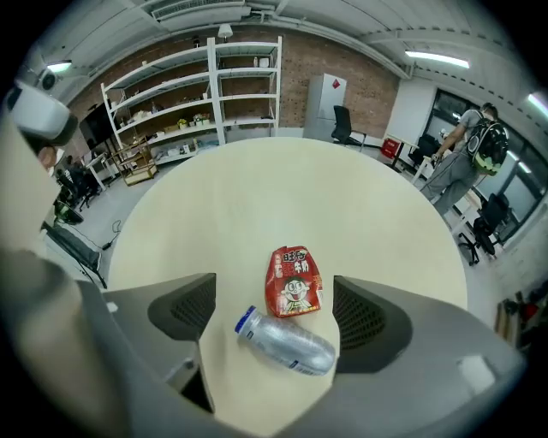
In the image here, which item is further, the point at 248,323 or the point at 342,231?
the point at 342,231

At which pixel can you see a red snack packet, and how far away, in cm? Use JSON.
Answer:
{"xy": [294, 282], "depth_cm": 15.6}

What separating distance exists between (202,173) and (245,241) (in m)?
0.30

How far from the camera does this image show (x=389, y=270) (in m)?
0.18

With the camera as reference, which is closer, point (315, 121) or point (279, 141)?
point (279, 141)

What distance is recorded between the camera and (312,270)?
0.17 meters

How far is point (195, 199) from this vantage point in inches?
11.47

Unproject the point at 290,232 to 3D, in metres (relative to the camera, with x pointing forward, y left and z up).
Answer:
(0.237, -0.028, -0.033)

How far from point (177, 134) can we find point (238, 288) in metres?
2.52

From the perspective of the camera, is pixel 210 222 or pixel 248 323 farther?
pixel 210 222

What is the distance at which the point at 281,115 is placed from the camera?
240.4cm

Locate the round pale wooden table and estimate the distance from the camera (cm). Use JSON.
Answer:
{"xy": [257, 188], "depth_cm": 32.6}

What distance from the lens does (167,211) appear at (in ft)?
0.86

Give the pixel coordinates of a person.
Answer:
(462, 154)

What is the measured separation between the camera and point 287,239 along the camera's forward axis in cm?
22.5

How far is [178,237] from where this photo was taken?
21.7 cm

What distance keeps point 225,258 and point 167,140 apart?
10.526ft

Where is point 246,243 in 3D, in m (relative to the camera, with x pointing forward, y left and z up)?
(0.218, 0.050, -0.050)

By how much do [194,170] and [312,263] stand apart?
45.1 centimetres

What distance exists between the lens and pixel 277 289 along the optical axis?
6.04 inches

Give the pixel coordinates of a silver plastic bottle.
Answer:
(285, 342)
